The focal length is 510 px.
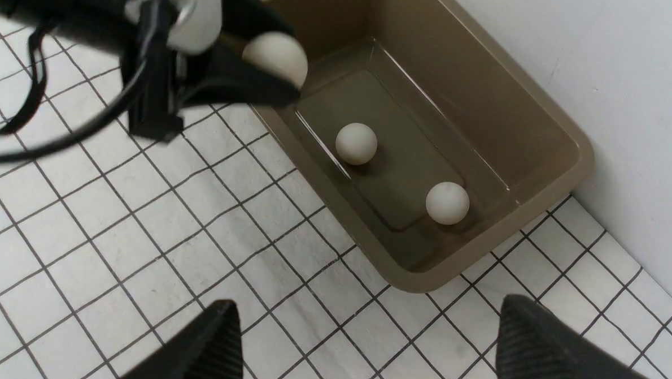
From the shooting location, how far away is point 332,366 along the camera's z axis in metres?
0.417

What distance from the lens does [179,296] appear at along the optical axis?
0.429 metres

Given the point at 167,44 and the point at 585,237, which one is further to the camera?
the point at 585,237

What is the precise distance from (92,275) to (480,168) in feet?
1.224

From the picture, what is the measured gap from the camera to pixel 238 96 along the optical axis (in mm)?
287

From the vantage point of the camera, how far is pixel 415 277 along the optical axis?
14.40 inches

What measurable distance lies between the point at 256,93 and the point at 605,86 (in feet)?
1.013

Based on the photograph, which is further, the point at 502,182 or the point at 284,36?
the point at 502,182

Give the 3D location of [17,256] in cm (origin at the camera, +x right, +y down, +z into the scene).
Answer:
(-26.1, 5.5, 42.9)

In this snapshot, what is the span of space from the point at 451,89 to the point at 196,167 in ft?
0.860

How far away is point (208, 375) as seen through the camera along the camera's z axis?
0.094 m

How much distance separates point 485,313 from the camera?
45.3 centimetres

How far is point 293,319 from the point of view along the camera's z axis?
430 millimetres

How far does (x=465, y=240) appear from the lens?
48.0cm

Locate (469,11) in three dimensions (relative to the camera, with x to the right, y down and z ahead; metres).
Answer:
(0.134, -0.178, 0.515)

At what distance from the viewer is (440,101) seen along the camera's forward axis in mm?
540

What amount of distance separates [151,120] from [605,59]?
1.186 ft

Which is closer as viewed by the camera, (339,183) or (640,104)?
(640,104)

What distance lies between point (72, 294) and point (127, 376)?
38.5 centimetres

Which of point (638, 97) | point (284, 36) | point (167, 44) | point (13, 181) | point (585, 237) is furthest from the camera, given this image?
point (585, 237)

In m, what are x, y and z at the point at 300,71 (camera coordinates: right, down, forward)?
(-0.022, -0.074, 0.325)

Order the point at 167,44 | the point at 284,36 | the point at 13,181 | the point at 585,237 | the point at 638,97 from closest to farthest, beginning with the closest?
the point at 167,44 < the point at 284,36 < the point at 638,97 < the point at 13,181 < the point at 585,237

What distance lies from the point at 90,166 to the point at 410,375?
336 millimetres
